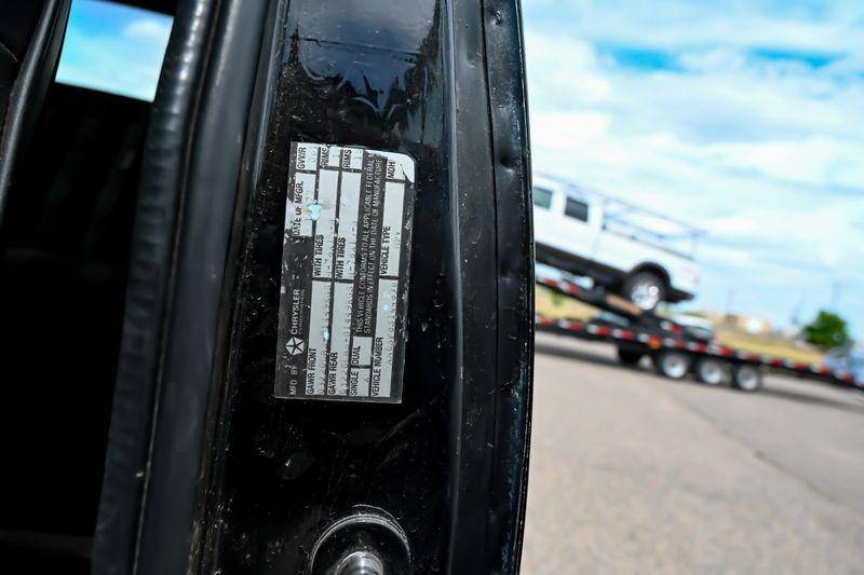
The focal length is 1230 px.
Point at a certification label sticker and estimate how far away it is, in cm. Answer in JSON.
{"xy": [343, 274], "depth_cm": 49.0}
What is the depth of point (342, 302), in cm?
49.0
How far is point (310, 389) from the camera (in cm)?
48.9
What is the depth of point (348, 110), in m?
0.50
